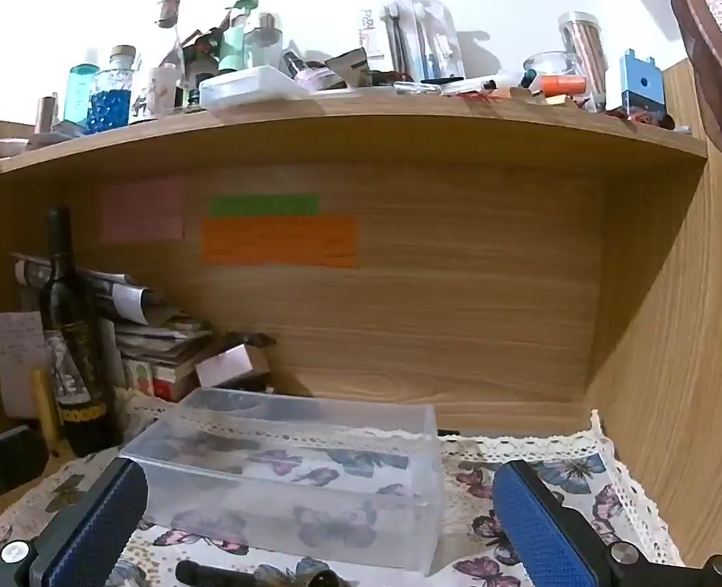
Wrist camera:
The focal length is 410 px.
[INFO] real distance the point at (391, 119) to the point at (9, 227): 20 inches.
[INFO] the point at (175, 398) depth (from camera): 18 inches.
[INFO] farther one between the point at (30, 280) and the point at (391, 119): The point at (30, 280).
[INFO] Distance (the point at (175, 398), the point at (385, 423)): 10 inches.
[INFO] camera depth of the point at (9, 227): 16 inches.
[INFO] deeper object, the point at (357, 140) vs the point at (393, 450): The point at (393, 450).
